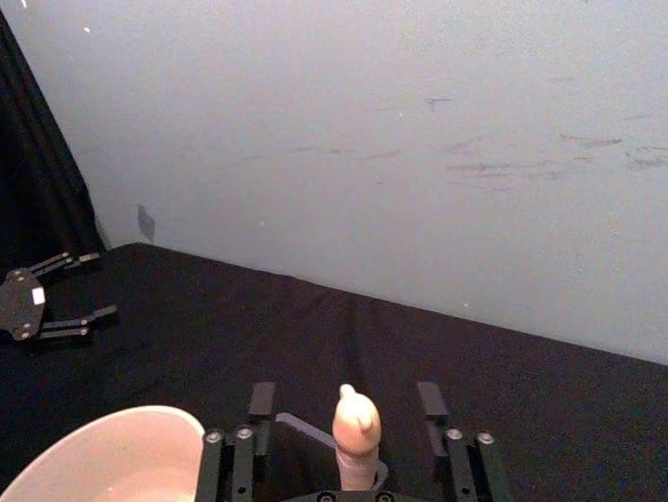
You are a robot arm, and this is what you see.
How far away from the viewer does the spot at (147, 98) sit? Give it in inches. 26.0in
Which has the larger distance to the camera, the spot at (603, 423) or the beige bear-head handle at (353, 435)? the spot at (603, 423)
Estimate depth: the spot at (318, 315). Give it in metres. 0.521m
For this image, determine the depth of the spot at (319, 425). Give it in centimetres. 36.9cm
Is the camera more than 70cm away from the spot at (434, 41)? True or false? false
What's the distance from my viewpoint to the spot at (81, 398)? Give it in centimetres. 45.7cm
